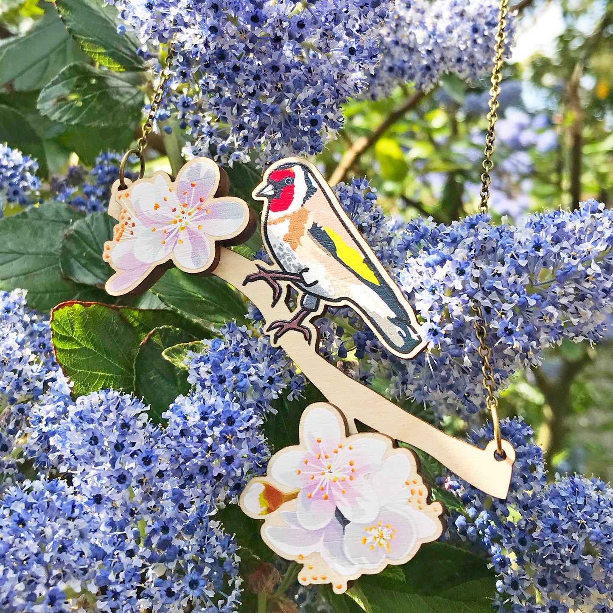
The camera is separated from the brass jump ring located at <124, 166> by 20.3 cm.
Seen from the camera, the wooden branch piece lies at a depth of 18.3 cm.
From the lens, the cherry blossom pendant located at <326, 268> is about 18.8 cm away.
From the camera's viewpoint, the farther of the spot at pixel <590, 309> and the spot at pixel <192, 283> is the spot at pixel <192, 283>.
The distance from the camera to the spot at pixel <87, 258> is 23.4 cm.
The camera is separated from the spot at pixel <18, 276> by 23.4 cm.
The estimated distance from the wooden branch piece located at <368, 398> to the brass jump ring located at <124, 166> is 7.3 cm.
